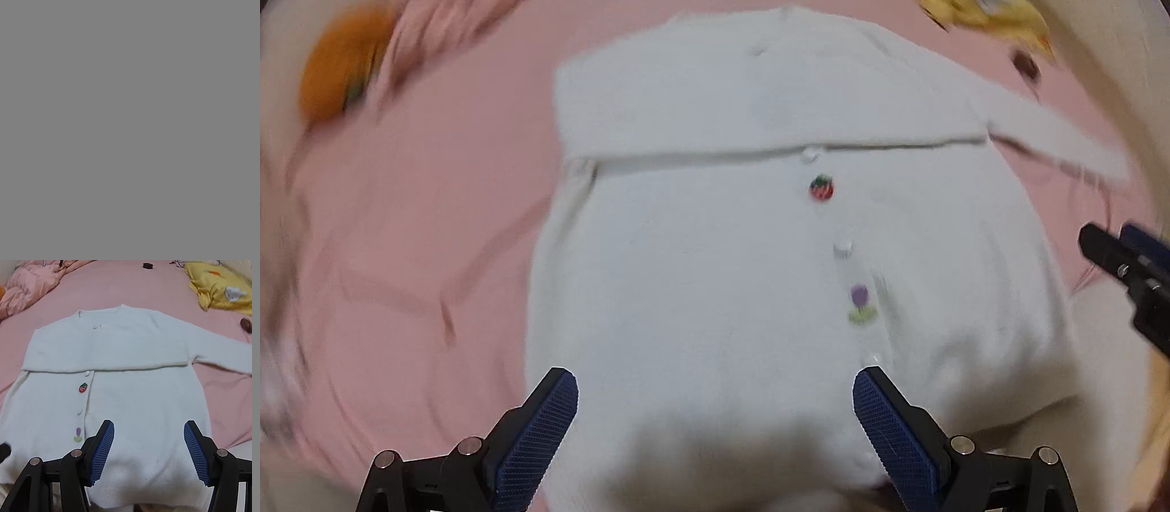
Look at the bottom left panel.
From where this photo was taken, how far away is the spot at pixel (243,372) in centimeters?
30.1
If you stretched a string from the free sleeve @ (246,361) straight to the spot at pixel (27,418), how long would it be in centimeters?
57.5
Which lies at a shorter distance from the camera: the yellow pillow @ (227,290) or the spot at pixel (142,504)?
spot at pixel (142,504)
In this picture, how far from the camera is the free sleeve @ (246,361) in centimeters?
31.5
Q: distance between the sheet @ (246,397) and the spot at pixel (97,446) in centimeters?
34.1
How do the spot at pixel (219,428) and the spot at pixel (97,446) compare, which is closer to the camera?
spot at pixel (97,446)
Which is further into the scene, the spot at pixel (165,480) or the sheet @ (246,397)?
sheet @ (246,397)
